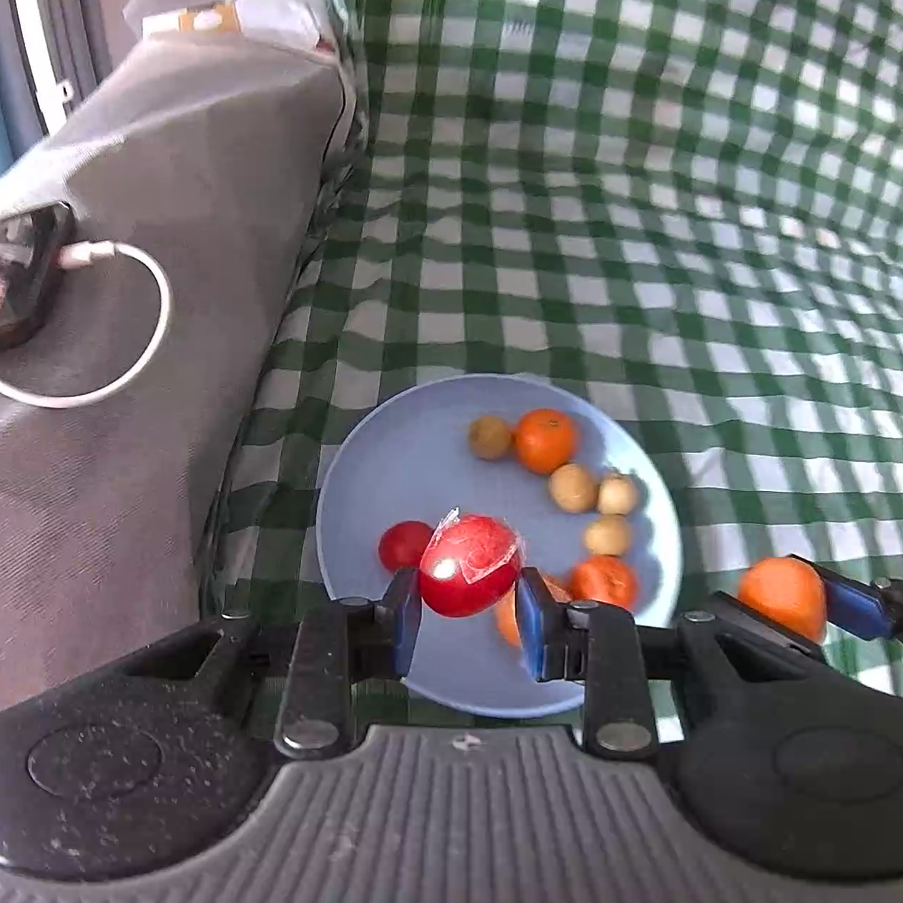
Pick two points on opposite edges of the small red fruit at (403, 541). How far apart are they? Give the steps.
True span: about 2.9 cm
Endpoints: (389, 573), (413, 521)
Span in pixels = sqrt((413 - 389)^2 + (573 - 521)^2) = 57 px
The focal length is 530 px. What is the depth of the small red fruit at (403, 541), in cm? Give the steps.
Depth = focal length * true span / span in pixels = 530 * 2.9 / 57 = 27.0 cm
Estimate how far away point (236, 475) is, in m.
0.282
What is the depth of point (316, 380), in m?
0.328
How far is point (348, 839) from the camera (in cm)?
4.2
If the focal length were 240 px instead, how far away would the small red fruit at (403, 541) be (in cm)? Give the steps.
Depth = focal length * true span / span in pixels = 240 * 2.9 / 57 = 12.2 cm
